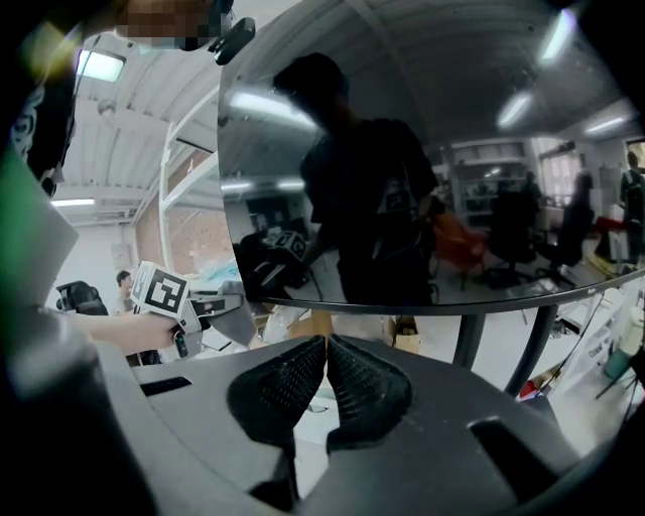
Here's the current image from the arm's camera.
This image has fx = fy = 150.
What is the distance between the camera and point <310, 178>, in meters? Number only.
0.178

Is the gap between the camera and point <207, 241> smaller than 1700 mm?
yes

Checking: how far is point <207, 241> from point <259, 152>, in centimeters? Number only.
145.6

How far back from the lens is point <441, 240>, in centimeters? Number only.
13.0

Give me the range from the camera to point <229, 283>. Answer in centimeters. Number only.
28.0

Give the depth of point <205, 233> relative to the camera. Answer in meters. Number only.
1.220

